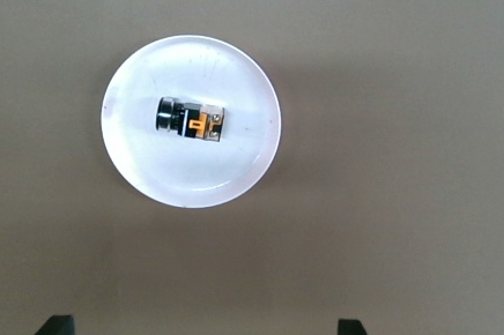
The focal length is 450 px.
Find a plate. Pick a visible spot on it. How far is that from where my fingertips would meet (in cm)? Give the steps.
Where the fingertips would meet: at (210, 330), depth ≈ 16.4 cm
Plate: at (182, 171), depth ≈ 50.0 cm
Ahead = object depth - fingertip depth = 50.0 - 16.4 = 33.6 cm
Right of the fingertips ≈ -5.4 cm
Down from the fingertips ≈ -5.5 cm
Distance = √(ahead² + right² + down²) = √(33.6² + (-5.4)² + (-5.5)²) = 34.5 cm
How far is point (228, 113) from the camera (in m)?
0.480
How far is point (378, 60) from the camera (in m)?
0.468
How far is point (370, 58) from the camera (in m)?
0.467
